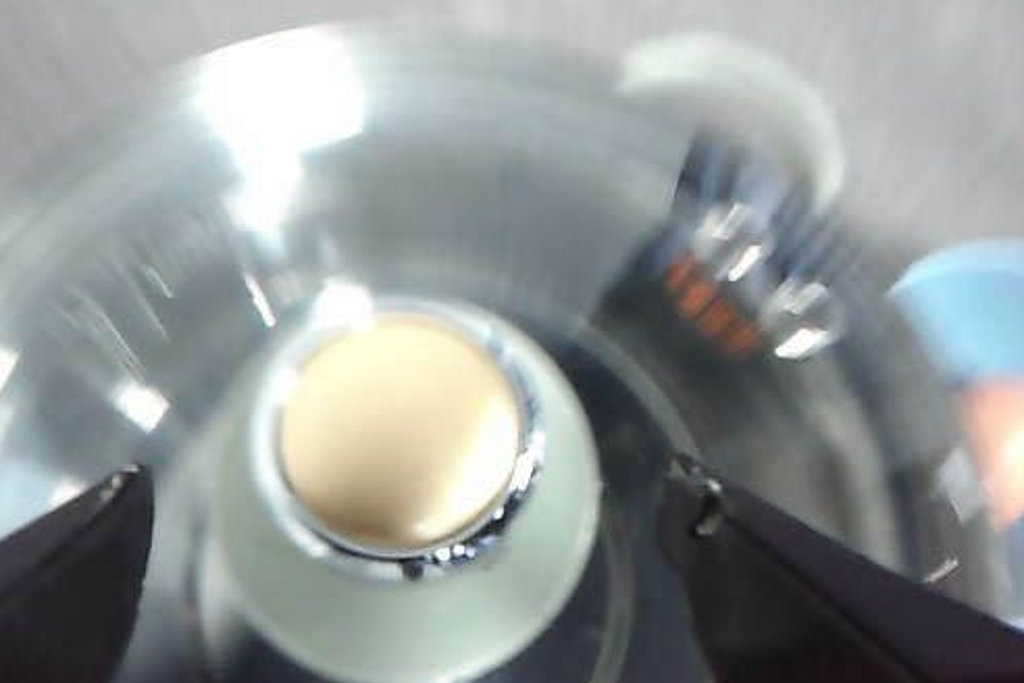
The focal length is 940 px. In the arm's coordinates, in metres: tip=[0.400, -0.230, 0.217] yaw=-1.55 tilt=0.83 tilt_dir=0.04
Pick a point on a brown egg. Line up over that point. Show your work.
Brown egg: pixel (1008, 413)
Spot straight below the gripper: (413, 513)
Offset right in the picture ≈ 0.190 m
Offset up in the picture ≈ 0.070 m
Picture right, in the arm's axes = (cos(yaw), sin(yaw)) = (cos(-1.55), sin(-1.55)) = (0.021, -1.000)
Picture up, in the arm's axes = (-sin(yaw), cos(yaw)) = (1.000, 0.021)
Move = offset right × picture right + offset up × picture up = 0.190 × (0.021, -1.000) + 0.070 × (1.000, 0.021) = (0.074, -0.189) m
Target = tip + move = (0.400, -0.230) + (0.074, -0.189) = (0.474, -0.419) m
Distance to move = √(0.074² + (-0.189)²) = 0.203 m
Lined up to begin with (within 0.02 m)? 0.203 ≥ 0.02, so no
